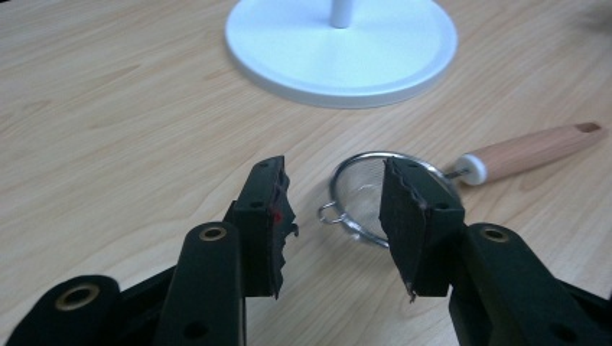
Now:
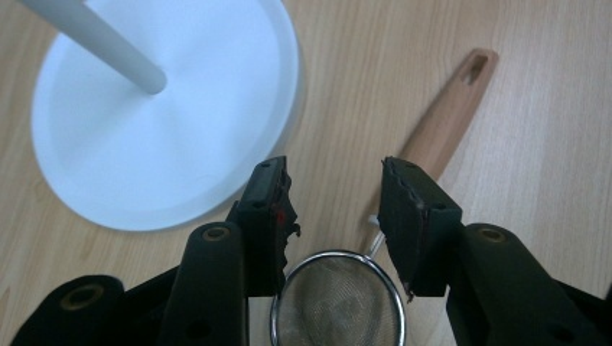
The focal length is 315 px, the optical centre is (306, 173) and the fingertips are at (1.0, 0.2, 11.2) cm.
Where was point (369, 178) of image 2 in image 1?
[460, 150]
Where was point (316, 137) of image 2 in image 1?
[432, 109]
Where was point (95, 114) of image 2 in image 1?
[287, 17]
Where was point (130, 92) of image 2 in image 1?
[321, 20]
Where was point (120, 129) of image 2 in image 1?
[297, 30]
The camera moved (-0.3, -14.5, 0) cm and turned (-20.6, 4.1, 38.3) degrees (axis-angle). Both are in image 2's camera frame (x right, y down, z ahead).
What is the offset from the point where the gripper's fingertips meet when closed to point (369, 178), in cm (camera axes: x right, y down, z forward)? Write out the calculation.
In image 1: (460, 150)
Lens distortion: small
With the camera's turn undone = (460, 150) rotated by (20.6, -4.1, -38.3) degrees = (363, -61)
Parallax in y = -61 - 178 = -239 px
Pixels from centre = -61 - 173 = -234 px
Depth = (focal length · move down - pixels from centre · move ahead) / parallax = (315 · (-14.5) - (-234) · 0) / (-239) = (-4567.5 - 0) / (-239) = -4567.5 / (-239) = 19.1 cm
Right of the camera = (x - centre x) · depth / focal length = (369 - 306) · 19.1 / 315 = 3.8 cm
Down from the camera = (y - centre y) · depth / focal length = (178 - 173) · 19.1 / 315 = 0.3 cm
From the fingertips = (right, down, depth) - fingertips = (3.8, 0.3, 19.1) - (1.0, 0.2, 11.2) = (2.8, 0.1, 7.9) cm
If I closed now, would that point be between the fingertips? no
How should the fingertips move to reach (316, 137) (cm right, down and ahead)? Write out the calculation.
In image 1: (432, 109)
Lens distortion: small
With the camera's turn undone = (432, 109) rotated by (20.6, -4.1, -38.3) degrees = (311, -87)
Parallax in y = -87 - 137 = -224 px
Pixels from centre = -87 - 173 = -260 px
Depth = (focal length · move down - pixels from centre · move ahead) / parallax = (315 · (-14.5) - (-260) · 0) / (-224) = (-4567.5 - 0) / (-224) = -4567.5 / (-224) = 20.4 cm
Right of the camera = (x - centre x) · depth / focal length = (316 - 306) · 20.4 / 315 = 0.6 cm
Down from the camera = (y - centre y) · depth / focal length = (137 - 173) · 20.4 / 315 = -2.3 cm
From the fingertips = (right, down, depth) - fingertips = (0.6, -2.3, 20.4) - (1.0, 0.2, 11.2) = (-0.4, -2.5, 9.2) cm
If I closed now, would that point be between the fingertips? no
